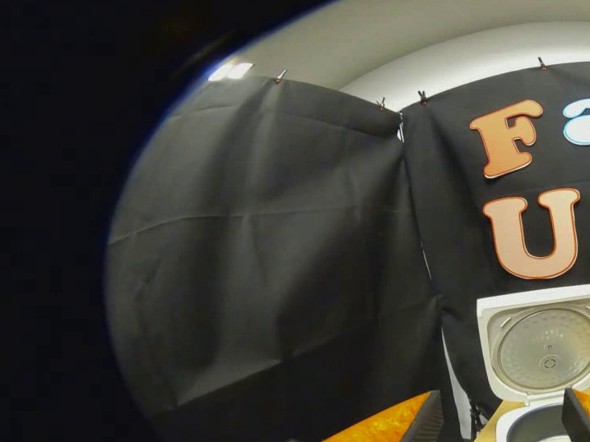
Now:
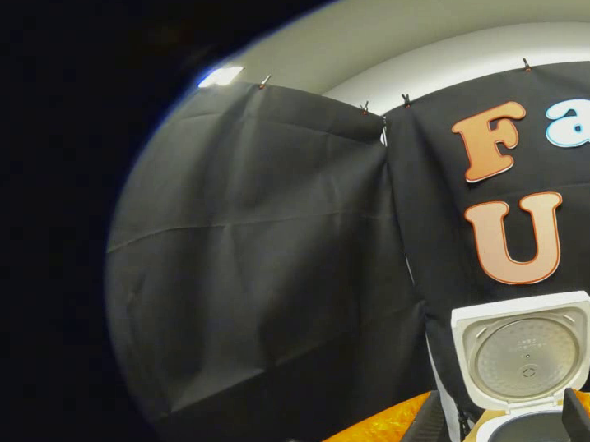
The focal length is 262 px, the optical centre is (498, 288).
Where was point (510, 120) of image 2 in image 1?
[528, 117]
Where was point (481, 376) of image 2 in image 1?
[503, 366]
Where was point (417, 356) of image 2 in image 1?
[432, 350]
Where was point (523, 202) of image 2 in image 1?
[541, 198]
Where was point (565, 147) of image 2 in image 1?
[583, 145]
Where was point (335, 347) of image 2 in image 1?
[352, 339]
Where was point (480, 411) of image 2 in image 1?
[497, 403]
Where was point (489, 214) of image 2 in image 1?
[507, 210]
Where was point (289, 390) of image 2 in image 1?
[304, 382]
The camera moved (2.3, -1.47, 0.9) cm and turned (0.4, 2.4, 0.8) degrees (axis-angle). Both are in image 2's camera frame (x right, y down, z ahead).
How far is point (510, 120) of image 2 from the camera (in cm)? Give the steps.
Match in image 1: (528, 117)
Lens distortion: too large to triangulate
Depth by eye ≈ 75.7 cm
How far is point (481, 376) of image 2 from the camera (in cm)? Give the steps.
Match in image 1: (503, 366)
Lens distortion: too large to triangulate
Depth by eye ≈ 45.5 cm
